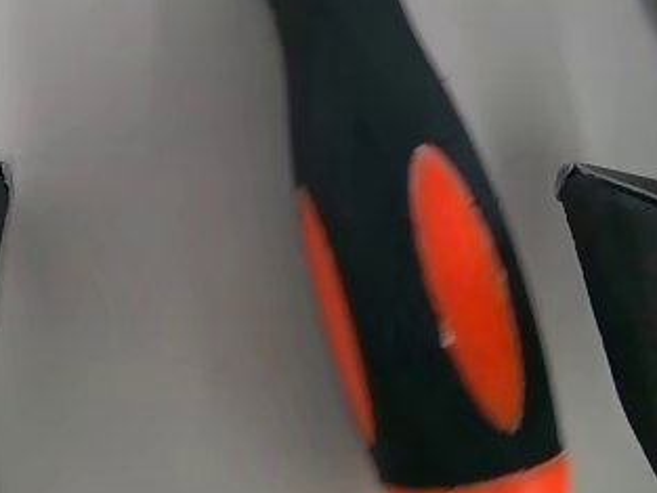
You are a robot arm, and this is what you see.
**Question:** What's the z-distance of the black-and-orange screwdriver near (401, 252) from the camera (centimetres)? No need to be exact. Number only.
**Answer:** 10

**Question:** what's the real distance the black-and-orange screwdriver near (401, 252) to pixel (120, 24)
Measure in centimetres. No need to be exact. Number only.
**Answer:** 5

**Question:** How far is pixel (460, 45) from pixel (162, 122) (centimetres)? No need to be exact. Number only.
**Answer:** 4

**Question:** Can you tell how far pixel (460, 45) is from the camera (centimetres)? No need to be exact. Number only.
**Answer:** 12

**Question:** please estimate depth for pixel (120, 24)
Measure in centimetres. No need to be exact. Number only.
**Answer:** 10

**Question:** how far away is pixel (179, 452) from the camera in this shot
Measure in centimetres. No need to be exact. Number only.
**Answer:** 10

